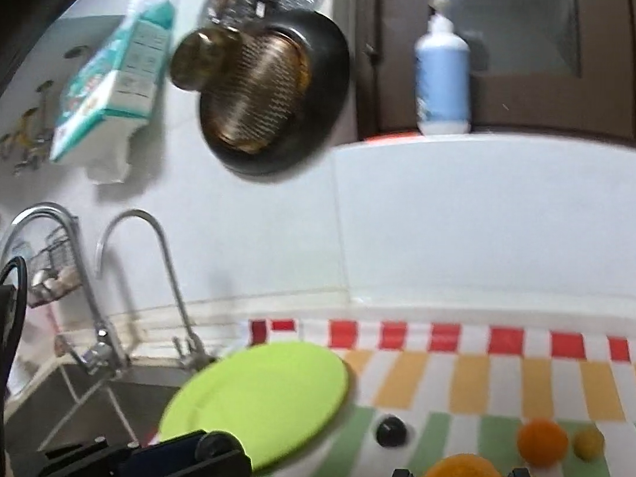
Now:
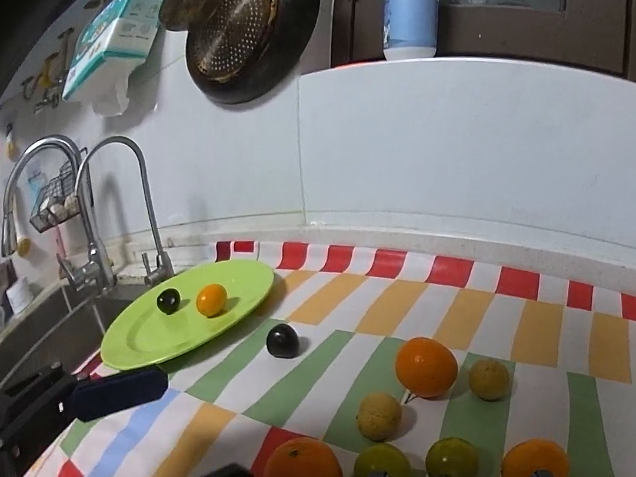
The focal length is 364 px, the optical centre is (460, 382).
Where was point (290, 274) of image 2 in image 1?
[348, 355]
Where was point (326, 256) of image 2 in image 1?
[380, 334]
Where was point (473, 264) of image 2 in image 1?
[524, 332]
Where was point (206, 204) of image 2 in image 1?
[231, 281]
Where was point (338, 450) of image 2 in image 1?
out of view
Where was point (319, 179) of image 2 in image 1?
[362, 256]
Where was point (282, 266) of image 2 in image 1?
[333, 345]
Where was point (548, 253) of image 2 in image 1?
[584, 314]
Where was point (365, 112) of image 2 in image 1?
[409, 189]
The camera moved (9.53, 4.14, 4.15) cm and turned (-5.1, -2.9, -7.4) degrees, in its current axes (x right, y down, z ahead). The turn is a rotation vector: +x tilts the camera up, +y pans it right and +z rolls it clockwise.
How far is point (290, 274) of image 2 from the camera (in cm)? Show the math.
In image 1: (348, 355)
Lens distortion: too large to triangulate
Depth by eye ≈ 38.9 cm
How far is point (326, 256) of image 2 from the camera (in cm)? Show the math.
In image 1: (380, 334)
Lens distortion: too large to triangulate
Depth by eye ≈ 40.4 cm
